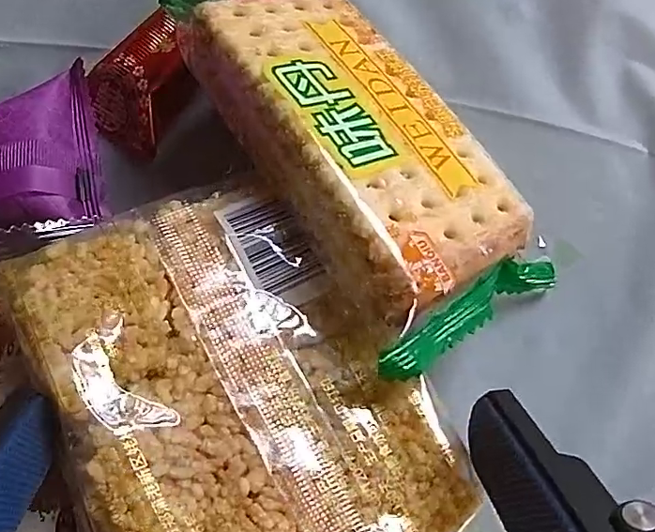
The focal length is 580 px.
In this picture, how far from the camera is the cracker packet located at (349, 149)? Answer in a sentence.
Looking through the camera, the cracker packet located at (349, 149) is about 11.2 cm away.

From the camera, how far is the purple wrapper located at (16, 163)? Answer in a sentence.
The distance between the lens and the purple wrapper located at (16, 163) is 12.7 cm.

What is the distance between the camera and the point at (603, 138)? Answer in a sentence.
In this image, the depth of the point at (603, 138) is roughly 14.5 cm.

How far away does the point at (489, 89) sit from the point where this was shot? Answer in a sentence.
From the lens, the point at (489, 89) is about 15.2 cm away.

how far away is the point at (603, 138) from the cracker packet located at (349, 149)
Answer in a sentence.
A string stretched from the cracker packet located at (349, 149) to the point at (603, 138) would measure 8.1 cm.

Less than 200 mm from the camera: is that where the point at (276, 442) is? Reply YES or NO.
YES

